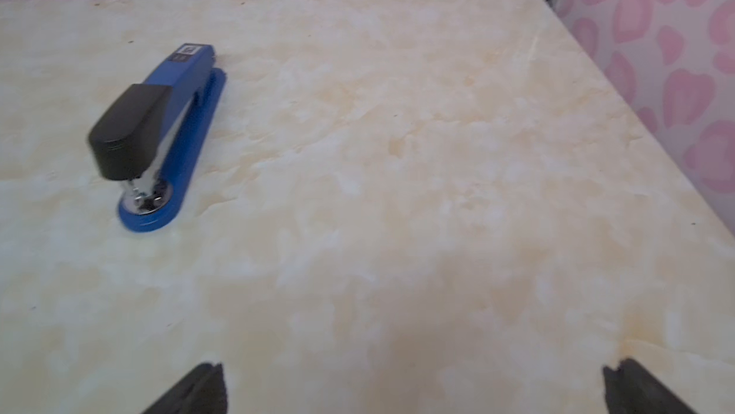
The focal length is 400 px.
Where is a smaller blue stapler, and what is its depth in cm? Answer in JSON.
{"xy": [149, 133], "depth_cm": 23.8}
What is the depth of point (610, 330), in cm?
24.7
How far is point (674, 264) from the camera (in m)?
0.28
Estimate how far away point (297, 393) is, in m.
0.21
